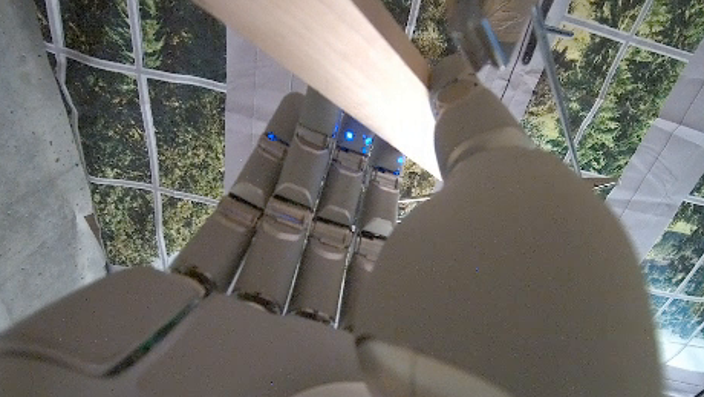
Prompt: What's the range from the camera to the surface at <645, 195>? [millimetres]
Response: 656 millimetres.

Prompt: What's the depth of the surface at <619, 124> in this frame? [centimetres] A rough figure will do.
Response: 60 centimetres.

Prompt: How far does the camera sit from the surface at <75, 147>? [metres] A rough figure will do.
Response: 0.63 metres.

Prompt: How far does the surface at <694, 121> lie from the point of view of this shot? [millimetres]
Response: 604 millimetres.

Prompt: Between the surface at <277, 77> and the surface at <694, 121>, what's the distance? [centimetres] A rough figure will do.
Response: 72 centimetres.

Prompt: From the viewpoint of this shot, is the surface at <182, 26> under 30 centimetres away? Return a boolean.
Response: False

